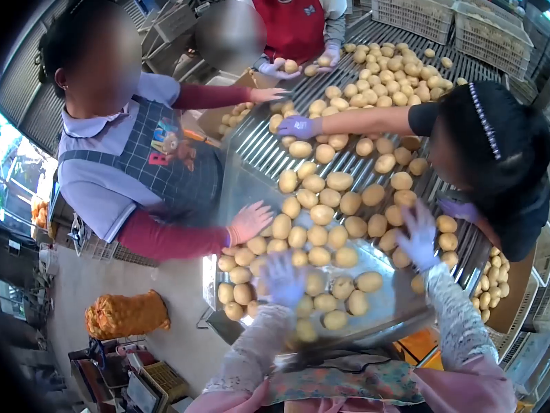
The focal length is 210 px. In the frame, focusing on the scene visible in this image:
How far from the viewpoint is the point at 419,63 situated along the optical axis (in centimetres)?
59.5

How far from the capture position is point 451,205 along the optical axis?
44.6 centimetres

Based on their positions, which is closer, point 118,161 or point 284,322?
point 118,161

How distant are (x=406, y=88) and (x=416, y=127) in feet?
1.166

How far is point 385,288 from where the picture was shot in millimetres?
508

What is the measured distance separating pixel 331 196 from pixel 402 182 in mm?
223

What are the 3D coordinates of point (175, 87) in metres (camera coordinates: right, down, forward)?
(-0.316, -0.359, 0.526)

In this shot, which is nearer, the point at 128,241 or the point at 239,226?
the point at 128,241

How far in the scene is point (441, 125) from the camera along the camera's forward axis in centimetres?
21.3

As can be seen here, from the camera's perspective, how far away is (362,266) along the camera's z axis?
1.850 feet

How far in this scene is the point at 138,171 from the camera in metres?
0.393

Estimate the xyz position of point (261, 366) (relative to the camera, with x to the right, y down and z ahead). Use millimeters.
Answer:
(-38, 333, 351)

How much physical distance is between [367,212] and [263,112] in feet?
1.847

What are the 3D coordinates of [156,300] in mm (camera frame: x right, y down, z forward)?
(-955, 742, 1372)

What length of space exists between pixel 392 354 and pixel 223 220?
67.9 cm

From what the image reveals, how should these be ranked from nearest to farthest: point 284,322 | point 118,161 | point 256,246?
point 118,161 < point 284,322 < point 256,246

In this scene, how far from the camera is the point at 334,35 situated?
0.638 metres

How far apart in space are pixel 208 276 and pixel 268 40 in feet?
2.904

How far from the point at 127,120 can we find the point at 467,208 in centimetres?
88.9

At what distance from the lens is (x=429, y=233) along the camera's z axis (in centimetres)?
42.0

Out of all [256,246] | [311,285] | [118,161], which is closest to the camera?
[118,161]

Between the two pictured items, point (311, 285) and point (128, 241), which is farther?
point (311, 285)

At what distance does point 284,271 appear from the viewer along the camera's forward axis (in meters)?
0.553
